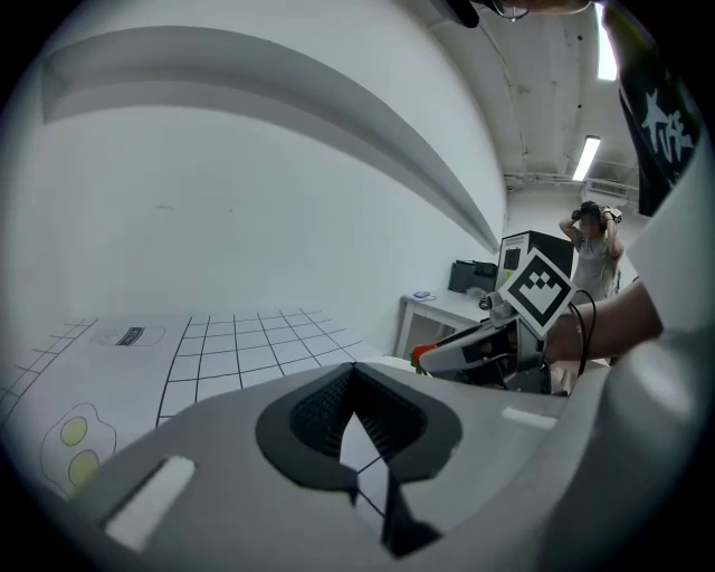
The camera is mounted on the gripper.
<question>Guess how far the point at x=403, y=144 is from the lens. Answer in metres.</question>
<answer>Around 0.604m</answer>
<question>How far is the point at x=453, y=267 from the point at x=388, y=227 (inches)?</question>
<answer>Around 36.3in</answer>
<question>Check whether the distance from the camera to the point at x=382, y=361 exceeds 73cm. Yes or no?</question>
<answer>No</answer>
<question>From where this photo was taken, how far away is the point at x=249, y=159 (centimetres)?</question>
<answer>Around 34.7cm</answer>
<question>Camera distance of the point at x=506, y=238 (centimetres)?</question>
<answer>Around 92.5cm</answer>
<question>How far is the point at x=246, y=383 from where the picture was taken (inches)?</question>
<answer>Around 8.0in</answer>
